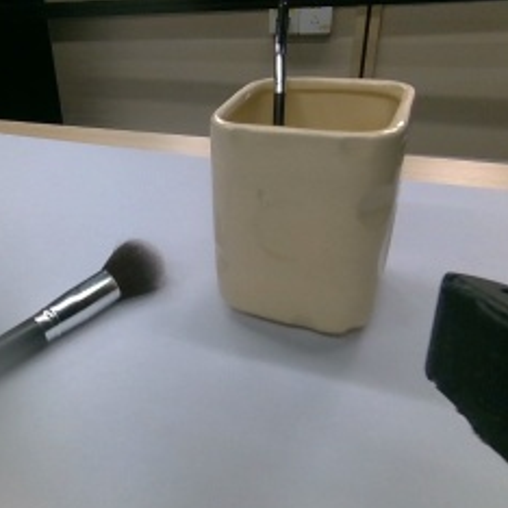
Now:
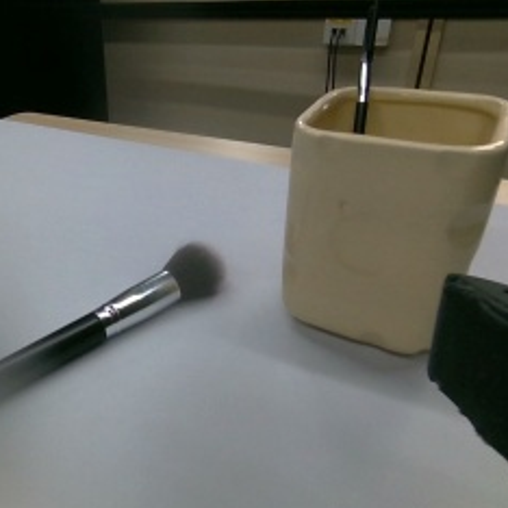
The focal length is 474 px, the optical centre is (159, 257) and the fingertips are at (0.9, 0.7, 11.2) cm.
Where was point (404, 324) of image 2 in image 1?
[330, 305]
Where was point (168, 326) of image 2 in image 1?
[109, 325]
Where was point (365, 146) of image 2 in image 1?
[274, 137]
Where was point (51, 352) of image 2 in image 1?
out of view
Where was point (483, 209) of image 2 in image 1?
[388, 191]
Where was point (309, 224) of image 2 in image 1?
[233, 216]
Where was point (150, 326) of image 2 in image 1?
[91, 327]
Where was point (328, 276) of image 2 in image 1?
[256, 265]
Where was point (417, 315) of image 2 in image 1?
[340, 296]
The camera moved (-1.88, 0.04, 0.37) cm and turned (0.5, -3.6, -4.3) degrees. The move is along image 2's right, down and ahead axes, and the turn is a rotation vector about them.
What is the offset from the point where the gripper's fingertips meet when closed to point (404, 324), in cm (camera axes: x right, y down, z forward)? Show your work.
Match in image 1: (330, 305)
Lens distortion: small
Without the rotation = (330, 305) rotated by (-0.5, 3.6, 4.3) degrees = (360, 325)
Disparity in x = 360 - 404 = -44 px
Pixels from centre = 360 - 159 = 201 px
Depth = (focal length · move right - pixels from centre · move ahead) / disparity = (474 · (-1.88) - 201 · 0.37) / (-44) = (-891.12 - 74.37) / (-44) = -965.49 / (-44) = 21.9 cm
Right of the camera = (x - centre x) · depth / focal length = (404 - 159) · 21.9 / 474 = 11.3 cm
Down from the camera = (y - centre y) · depth / focal length = (324 - 257) · 21.9 / 474 = 3.1 cm
Offset = (right, down, depth) - fingertips = (11.3, 3.1, 21.9) - (0.9, 0.7, 11.2) = (10.4, 2.4, 10.7) cm
Between the fingers? no
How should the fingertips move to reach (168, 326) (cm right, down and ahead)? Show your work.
Match in image 1: (109, 325)
Lens distortion: small
Without the rotation = (109, 325) rotated by (-0.5, 3.6, 4.3) degrees = (134, 326)
Disparity in x = 134 - 168 = -34 px
Pixels from centre = 134 - 159 = -25 px
Depth = (focal length · move right - pixels from centre · move ahead) / disparity = (474 · (-1.88) - (-25) · 0.37) / (-34) = (-891.12 - (-9.25)) / (-34) = -881.87 / (-34) = 25.9 cm
Right of the camera = (x - centre x) · depth / focal length = (168 - 159) · 25.9 / 474 = 0.5 cm
Down from the camera = (y - centre y) · depth / focal length = (326 - 257) · 25.9 / 474 = 3.8 cm
Offset = (right, down, depth) - fingertips = (0.5, 3.8, 25.9) - (0.9, 0.7, 11.2) = (-0.4, 3.1, 14.7) cm
Between the fingers? no
